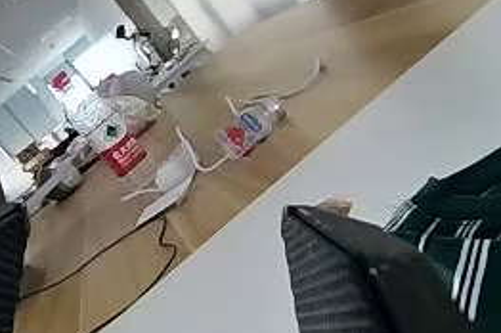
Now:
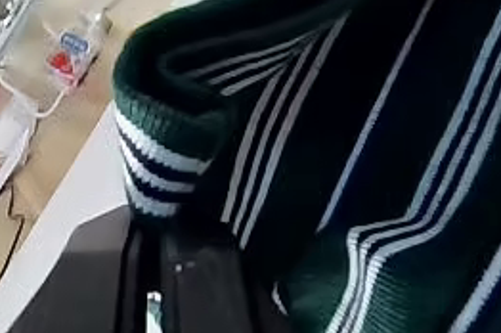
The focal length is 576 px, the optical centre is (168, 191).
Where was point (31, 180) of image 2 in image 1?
[185, 220]
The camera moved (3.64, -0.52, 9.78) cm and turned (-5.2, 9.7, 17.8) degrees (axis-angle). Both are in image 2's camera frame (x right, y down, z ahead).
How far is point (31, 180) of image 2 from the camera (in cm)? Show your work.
In image 1: (185, 220)
Lens distortion: small
Without the rotation = (185, 220) rotated by (5.2, -9.7, -17.8) degrees = (89, 177)
Parallax in x = 89 - 31 = 58 px
Pixels from centre = 89 - 168 = -79 px
Depth = (focal length * move right - pixels from centre * move ahead) / parallax = (576 * 3.64 - (-79) * 9.78) / 58 = (2096.64 - (-772.62)) / 58 = 2869.26 / 58 = 49.5 cm
